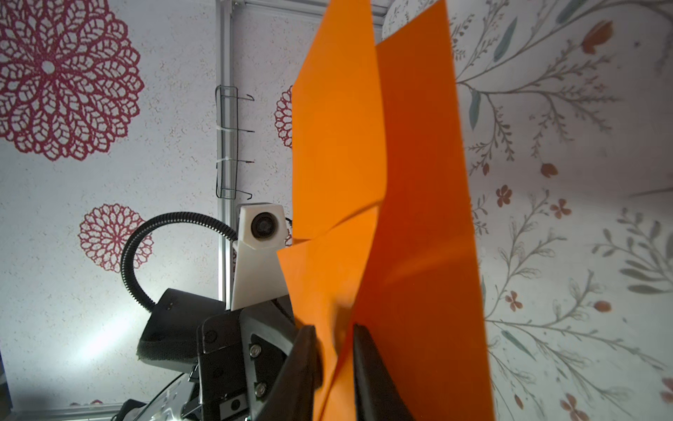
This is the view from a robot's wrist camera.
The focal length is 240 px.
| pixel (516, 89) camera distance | 0.191 metres |
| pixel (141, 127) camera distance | 0.537 metres |
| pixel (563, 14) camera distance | 0.157 metres |
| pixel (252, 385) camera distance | 0.151 metres |
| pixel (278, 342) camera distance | 0.134 metres |
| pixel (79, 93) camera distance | 0.508 metres |
